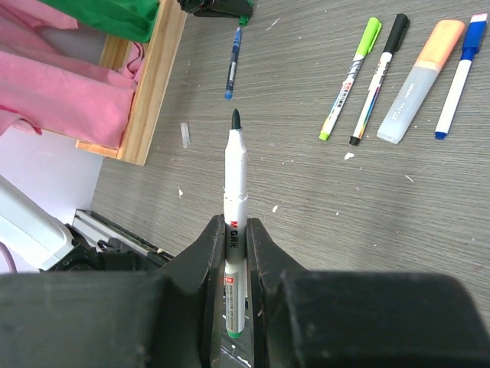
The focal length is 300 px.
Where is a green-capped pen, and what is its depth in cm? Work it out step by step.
Position in the image: (373, 27)
Endpoints: (324, 140), (377, 19)
Apparent span = √((377 − 324)² + (140 − 19)²) = 132 px
Actual span ≈ 14.0 cm
Distance from the camera = focal length × actual span / apparent span = 300 × 14.0 / 132 = 31.8 cm
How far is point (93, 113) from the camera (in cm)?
49.7
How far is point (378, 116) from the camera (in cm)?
30.8
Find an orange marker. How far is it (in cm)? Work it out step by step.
Position in the image: (446, 34)
Endpoints: (410, 73), (431, 86)
Apparent span = √((431 − 410)² + (86 − 73)²) = 25 px
Actual span ≈ 2.2 cm
Distance from the camera = focal length × actual span / apparent span = 300 × 2.2 / 25 = 26.4 cm
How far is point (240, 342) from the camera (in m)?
0.36
